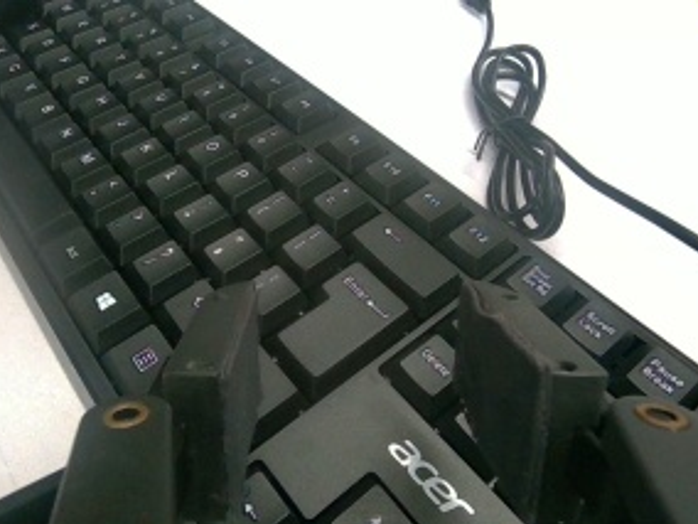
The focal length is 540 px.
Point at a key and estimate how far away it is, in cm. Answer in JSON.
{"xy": [357, 323], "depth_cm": 14.4}
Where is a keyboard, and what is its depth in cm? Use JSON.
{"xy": [175, 175], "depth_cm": 18.0}
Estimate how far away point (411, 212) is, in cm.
16.7
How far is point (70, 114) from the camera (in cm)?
21.0
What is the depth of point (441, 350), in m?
0.138
